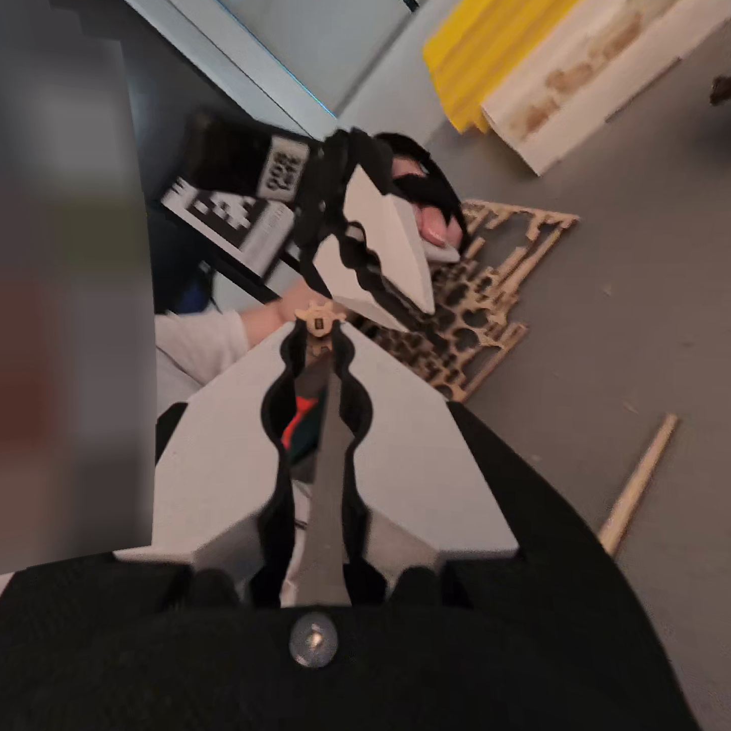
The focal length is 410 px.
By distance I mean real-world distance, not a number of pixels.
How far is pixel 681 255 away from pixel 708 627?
17.2 centimetres

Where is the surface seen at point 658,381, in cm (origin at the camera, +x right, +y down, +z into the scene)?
(13.1, 0.6, 20.2)

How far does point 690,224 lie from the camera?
0.235m

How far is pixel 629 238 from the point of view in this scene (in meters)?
0.261

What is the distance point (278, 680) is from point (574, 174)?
0.387 meters

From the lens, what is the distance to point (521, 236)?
0.343 metres

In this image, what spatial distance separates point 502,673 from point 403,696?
1.2cm

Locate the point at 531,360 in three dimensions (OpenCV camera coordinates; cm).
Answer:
(9.9, -0.4, 26.5)

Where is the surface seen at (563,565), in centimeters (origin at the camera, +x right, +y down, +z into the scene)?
(2.9, 3.0, 6.6)

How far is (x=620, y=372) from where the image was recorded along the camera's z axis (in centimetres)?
21.8

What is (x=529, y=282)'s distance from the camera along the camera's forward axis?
0.307 metres

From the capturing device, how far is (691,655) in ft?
0.479

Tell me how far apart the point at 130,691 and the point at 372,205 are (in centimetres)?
20.1

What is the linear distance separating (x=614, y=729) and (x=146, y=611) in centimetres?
5.7

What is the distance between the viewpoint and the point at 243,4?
2294 millimetres

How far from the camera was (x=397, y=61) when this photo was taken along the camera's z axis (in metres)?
2.427

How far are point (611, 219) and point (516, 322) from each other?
8.6 cm

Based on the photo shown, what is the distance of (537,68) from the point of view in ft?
1.530
